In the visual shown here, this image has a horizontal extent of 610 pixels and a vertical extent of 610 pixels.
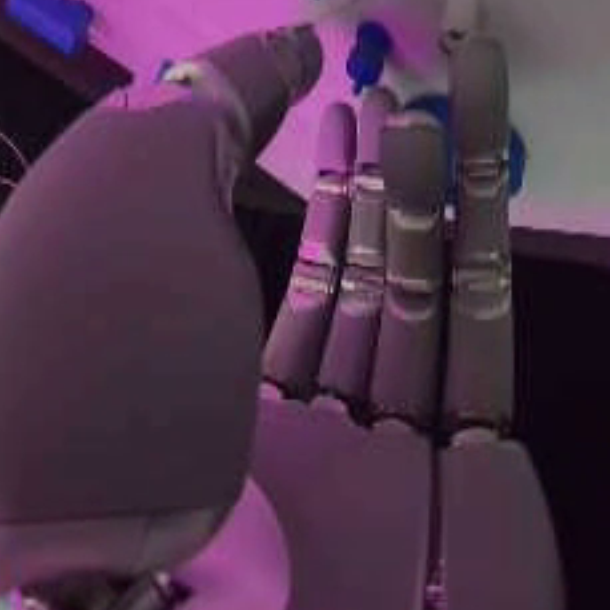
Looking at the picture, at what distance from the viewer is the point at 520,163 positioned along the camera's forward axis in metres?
0.129

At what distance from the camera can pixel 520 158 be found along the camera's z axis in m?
0.128

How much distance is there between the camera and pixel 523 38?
0.085 meters

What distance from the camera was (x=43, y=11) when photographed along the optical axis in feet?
0.505

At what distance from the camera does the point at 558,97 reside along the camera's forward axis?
0.099 m

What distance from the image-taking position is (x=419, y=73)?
12.1 centimetres

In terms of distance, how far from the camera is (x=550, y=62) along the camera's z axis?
0.088 meters

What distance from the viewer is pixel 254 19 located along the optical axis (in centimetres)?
12.7

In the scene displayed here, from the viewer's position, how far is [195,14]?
0.138 m
